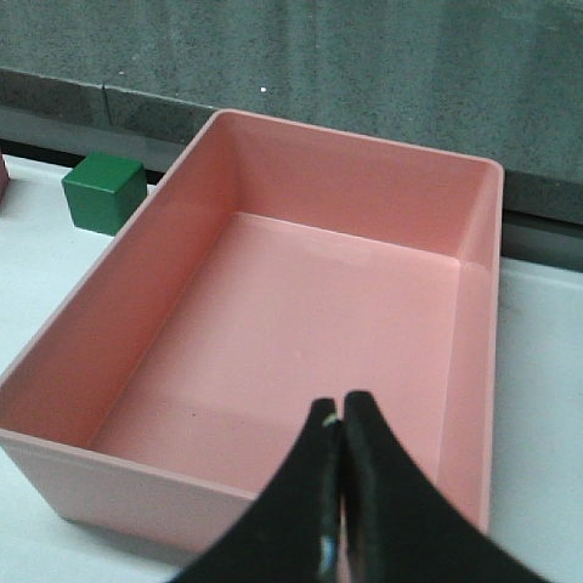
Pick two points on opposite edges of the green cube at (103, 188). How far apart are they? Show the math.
Physical size ≈ 6.7 cm
Edge pixels: (94, 231), (110, 156)
Size in pixels = √((110 − 94)² + (231 − 156)²) = 77 px
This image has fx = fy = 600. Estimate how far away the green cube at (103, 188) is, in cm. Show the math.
Distance = focal length × physical size / size in pixels = 600 × 6.7 / 77 = 52.2 cm
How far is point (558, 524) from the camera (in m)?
0.375
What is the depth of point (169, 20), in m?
0.642
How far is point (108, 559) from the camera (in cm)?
33.3
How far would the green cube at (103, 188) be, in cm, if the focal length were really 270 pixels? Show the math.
Distance = focal length × physical size / size in pixels = 270 × 6.7 / 77 = 23.5 cm
